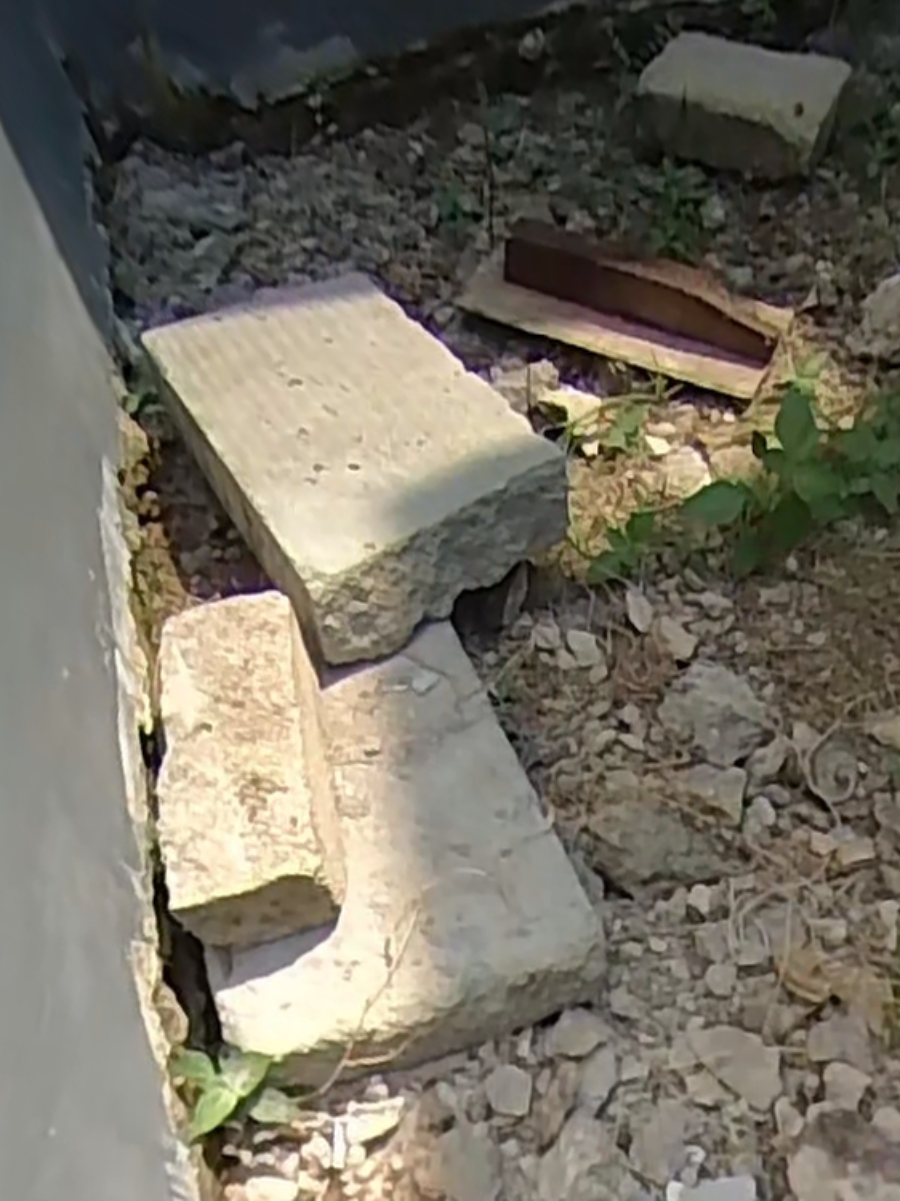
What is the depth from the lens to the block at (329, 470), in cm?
85.2
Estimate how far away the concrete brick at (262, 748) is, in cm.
63.5
